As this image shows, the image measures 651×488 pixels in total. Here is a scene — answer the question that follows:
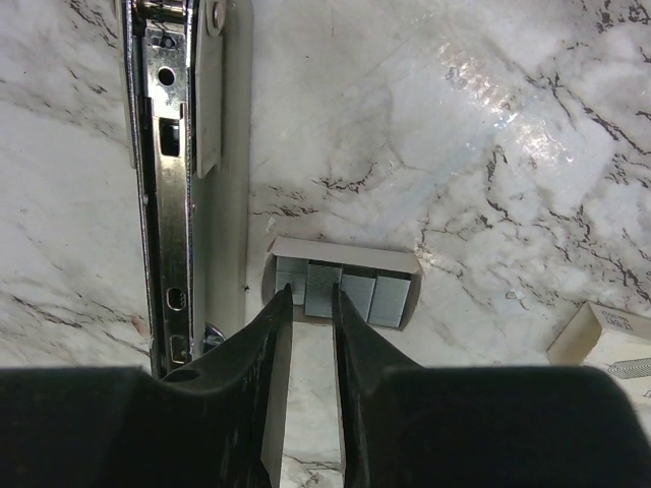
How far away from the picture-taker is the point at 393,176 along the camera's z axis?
13.9 centimetres

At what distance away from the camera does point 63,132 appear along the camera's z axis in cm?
13.6

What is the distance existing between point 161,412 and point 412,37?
11.6 cm

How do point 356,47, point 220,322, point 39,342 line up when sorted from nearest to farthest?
point 356,47 → point 220,322 → point 39,342

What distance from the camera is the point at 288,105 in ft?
0.42

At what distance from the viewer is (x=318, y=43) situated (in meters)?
0.12

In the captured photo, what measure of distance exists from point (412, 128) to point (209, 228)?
0.08 meters

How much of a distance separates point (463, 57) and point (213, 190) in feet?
0.29

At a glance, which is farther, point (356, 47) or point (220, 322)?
point (220, 322)

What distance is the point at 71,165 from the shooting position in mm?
141

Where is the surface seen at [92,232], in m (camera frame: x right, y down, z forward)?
(-0.093, -0.005, 0.155)

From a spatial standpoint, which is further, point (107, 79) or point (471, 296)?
point (471, 296)

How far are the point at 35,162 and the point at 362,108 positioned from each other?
4.63 inches

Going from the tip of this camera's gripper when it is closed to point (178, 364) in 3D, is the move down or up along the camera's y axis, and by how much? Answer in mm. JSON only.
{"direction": "down", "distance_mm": 25}

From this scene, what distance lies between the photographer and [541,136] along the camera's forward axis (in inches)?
5.11

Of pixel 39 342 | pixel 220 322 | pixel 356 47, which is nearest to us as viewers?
pixel 356 47

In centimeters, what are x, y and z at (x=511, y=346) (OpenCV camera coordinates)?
(8.1, 4.4, 17.6)

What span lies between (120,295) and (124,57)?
0.11 m

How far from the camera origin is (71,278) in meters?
0.17

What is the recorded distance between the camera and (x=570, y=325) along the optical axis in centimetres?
16.7

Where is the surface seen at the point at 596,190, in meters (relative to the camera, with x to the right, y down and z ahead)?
(0.094, -0.019, 0.138)

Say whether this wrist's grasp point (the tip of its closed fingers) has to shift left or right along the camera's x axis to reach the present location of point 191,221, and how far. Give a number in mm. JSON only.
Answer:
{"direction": "left", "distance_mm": 35}

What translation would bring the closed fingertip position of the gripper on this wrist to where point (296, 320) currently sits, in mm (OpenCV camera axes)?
(-7, 11, 15)

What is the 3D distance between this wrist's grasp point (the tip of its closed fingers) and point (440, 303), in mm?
56

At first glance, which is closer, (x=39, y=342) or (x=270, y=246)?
(x=270, y=246)

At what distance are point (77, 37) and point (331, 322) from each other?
13.0cm

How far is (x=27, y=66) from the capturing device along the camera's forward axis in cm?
12.5
